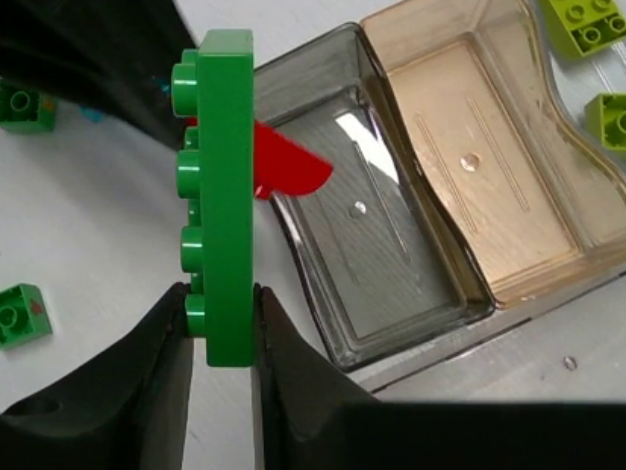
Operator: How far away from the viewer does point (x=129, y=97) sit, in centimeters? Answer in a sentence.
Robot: Relative to the camera, point (x=129, y=97) sits at a depth of 19.1 cm.
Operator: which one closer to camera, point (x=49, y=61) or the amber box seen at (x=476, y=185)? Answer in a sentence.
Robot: Of the amber box seen at (x=476, y=185) and point (x=49, y=61), the one nearer the lens is point (x=49, y=61).
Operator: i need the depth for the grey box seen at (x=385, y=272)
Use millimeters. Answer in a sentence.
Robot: In this image, the depth of the grey box seen at (x=385, y=272) is roughly 352 mm.
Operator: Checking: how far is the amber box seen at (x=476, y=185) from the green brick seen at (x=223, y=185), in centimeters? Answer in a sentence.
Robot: A string stretched from the amber box seen at (x=476, y=185) to the green brick seen at (x=223, y=185) would measure 27.6 cm.
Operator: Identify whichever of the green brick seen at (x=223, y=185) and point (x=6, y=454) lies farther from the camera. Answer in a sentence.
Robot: Of the green brick seen at (x=223, y=185) and point (x=6, y=454), the camera is farther from the green brick seen at (x=223, y=185).
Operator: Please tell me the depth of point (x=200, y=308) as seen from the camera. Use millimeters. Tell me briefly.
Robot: From the lens, point (x=200, y=308) is about 120 mm away.
